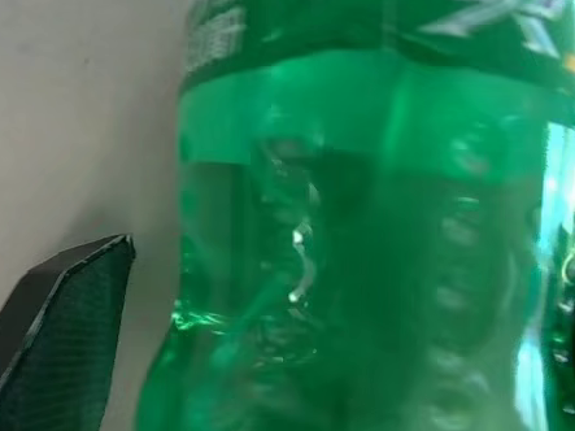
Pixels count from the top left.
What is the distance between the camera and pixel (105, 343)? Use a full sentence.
The camera sees pixel (105, 343) at a depth of 3 in.
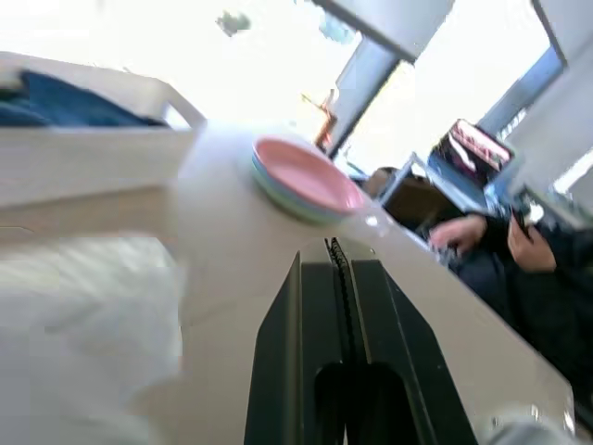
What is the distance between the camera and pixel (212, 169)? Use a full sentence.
The camera sees pixel (212, 169) at a depth of 20 in.
